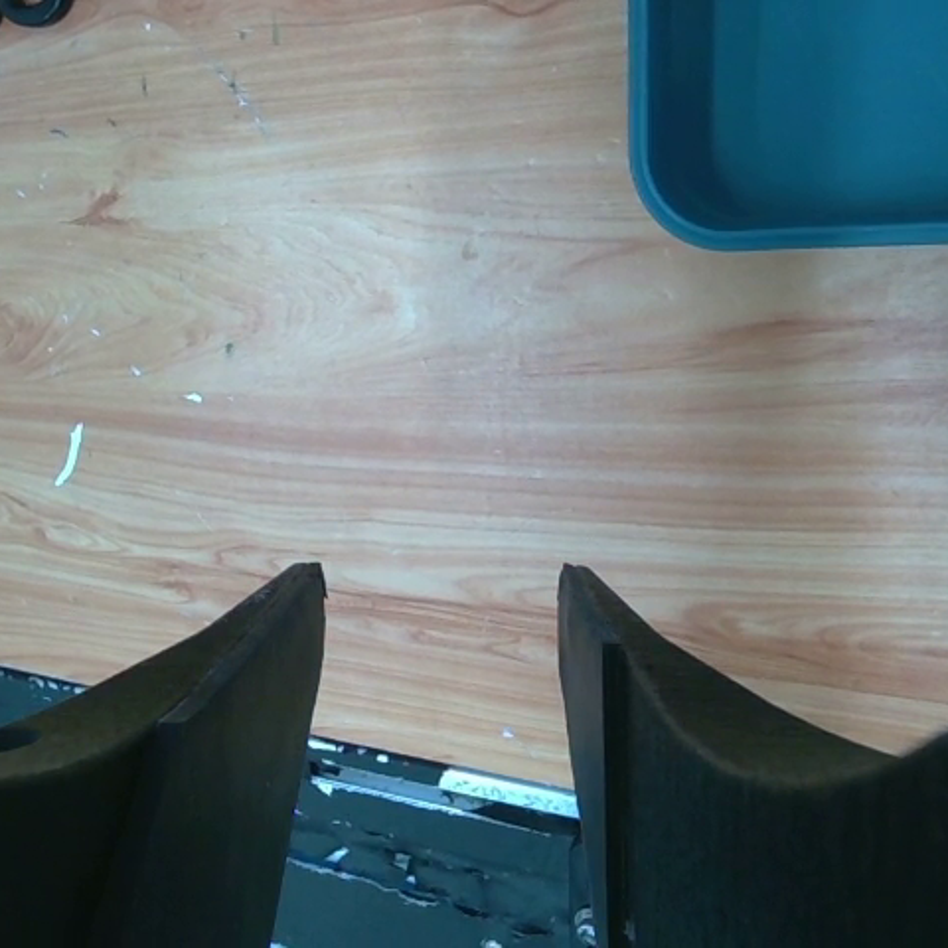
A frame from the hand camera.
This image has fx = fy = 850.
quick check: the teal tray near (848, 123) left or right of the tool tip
right
